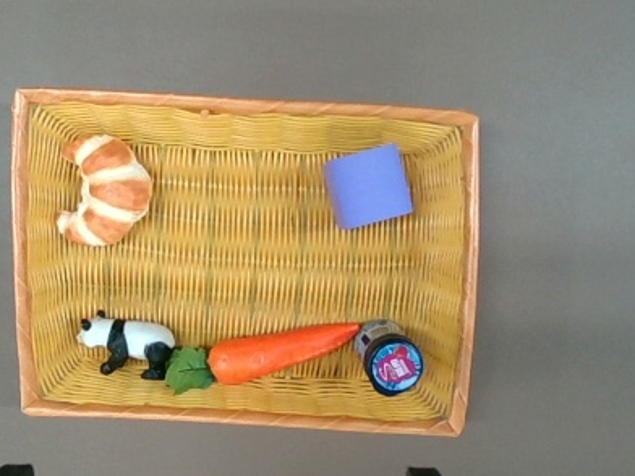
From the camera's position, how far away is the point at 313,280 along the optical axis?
1.971 feet

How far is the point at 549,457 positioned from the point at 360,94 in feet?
1.328

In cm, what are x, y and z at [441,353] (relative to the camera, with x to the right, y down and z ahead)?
(11.0, 10.5, 57.3)

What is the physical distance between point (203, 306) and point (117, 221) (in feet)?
0.384

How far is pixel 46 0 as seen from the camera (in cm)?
56.8

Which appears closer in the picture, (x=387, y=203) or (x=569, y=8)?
(x=387, y=203)

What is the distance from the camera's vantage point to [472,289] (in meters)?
0.550

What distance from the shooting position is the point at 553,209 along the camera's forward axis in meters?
0.625

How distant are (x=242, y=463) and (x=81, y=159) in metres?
0.330

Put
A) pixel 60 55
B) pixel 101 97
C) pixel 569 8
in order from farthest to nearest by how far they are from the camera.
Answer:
pixel 569 8 > pixel 60 55 > pixel 101 97

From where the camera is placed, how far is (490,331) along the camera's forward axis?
62.6 cm

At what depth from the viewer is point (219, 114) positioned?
1.758ft

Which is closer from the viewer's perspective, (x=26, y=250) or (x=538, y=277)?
(x=26, y=250)

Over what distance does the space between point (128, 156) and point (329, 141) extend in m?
0.180

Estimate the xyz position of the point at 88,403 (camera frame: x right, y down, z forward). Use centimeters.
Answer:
(-20.4, 14.8, 53.6)

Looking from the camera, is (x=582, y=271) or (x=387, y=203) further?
(x=582, y=271)

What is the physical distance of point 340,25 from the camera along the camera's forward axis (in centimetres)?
59.5

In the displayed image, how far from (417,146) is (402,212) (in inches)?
2.90

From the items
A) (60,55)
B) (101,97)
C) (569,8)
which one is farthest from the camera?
(569,8)

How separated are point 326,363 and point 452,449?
15.8 centimetres

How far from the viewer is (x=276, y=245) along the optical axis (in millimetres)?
597

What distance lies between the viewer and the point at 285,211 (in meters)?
0.596

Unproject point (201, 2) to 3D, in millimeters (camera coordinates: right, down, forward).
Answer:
(-108, -218, 582)
